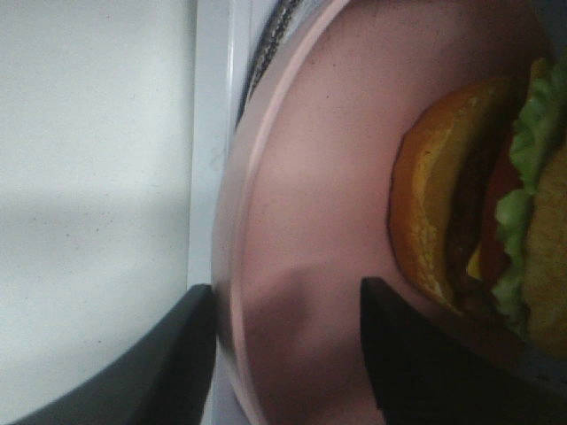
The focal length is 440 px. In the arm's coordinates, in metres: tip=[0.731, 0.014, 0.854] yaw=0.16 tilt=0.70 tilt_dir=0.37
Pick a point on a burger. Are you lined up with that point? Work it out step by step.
Burger: pixel (479, 204)
Going straight down, the gripper lands at: (241, 286)
Gap right in the image ≈ 0.085 m
Gap up in the image ≈ 0.019 m
Image right, in the arm's axes = (cos(yaw), sin(yaw)) = (cos(0.16), sin(0.16)) = (0.987, 0.159)
Image up, in the arm's axes = (-sin(yaw), cos(yaw)) = (-0.159, 0.987)
Move = gap right × image right + gap up × image up = 0.085 × (0.987, 0.159) + 0.019 × (-0.159, 0.987) = (0.081, 0.032) m
Target = tip + move = (0.731, 0.014) + (0.081, 0.032) = (0.812, 0.046) m
Distance to move = √(0.081² + 0.032²) = 0.087 m
Lined up (within 0.02 m)? 0.087 ≥ 0.02, so no
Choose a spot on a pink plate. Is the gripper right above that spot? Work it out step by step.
Pink plate: pixel (309, 158)
Going straight down, the gripper lands at: (241, 286)
Gap right in the image ≈ 0.031 m
Gap up in the image ≈ 0.036 m
Image right, in the arm's axes = (cos(yaw), sin(yaw)) = (cos(0.16), sin(0.16)) = (0.987, 0.159)
Image up, in the arm's axes = (-sin(yaw), cos(yaw)) = (-0.159, 0.987)
Move = gap right × image right + gap up × image up = 0.031 × (0.987, 0.159) + 0.036 × (-0.159, 0.987) = (0.025, 0.040) m
Target = tip + move = (0.731, 0.014) + (0.025, 0.040) = (0.756, 0.054) m
Distance to move = √(0.025² + 0.040²) = 0.047 m
Lined up (within 0.02 m)? 0.047 ≥ 0.02, so no
